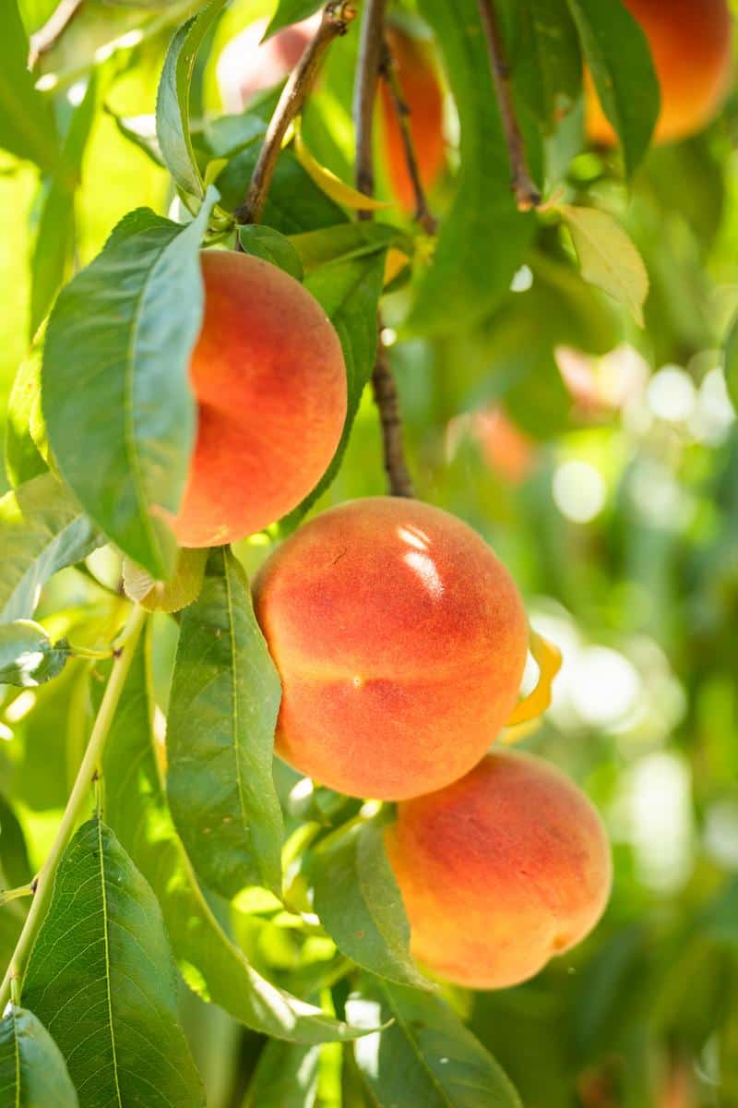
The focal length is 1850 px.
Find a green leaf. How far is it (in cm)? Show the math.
Location: (183, 885)
Edges: (113, 722), (282, 1038)
Apparent size = sqrt((282 - 113)^2 + (1038 - 722)^2) = 358 px
True size ≈ 10.2 cm
Depth = focal length * true size / apparent size = 1850 * 10.2 / 358 = 52.7 cm
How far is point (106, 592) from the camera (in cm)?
57.1
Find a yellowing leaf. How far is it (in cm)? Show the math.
Location: (608, 256)
Edges: (569, 204), (642, 326)
Apparent size = sqrt((642 - 569)^2 + (326 - 204)^2) = 142 px
True size ≈ 4.2 cm
Depth = focal length * true size / apparent size = 1850 * 4.2 / 142 = 54.7 cm
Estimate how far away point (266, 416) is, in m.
0.433
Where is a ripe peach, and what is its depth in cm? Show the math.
Location: (389, 647)
Edges: (378, 497), (400, 798)
Apparent size = sqrt((400 - 378)^2 + (798 - 497)^2) = 302 px
True size ≈ 7.8 cm
Depth = focal length * true size / apparent size = 1850 * 7.8 / 302 = 47.8 cm
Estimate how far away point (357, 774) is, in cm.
48.2
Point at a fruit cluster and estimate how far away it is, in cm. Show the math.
Location: (385, 644)
Edges: (203, 256), (540, 965)
Apparent size = sqrt((540 - 203)^2 + (965 - 256)^2) = 785 px
True size ≈ 20.4 cm
Depth = focal length * true size / apparent size = 1850 * 20.4 / 785 = 48.1 cm
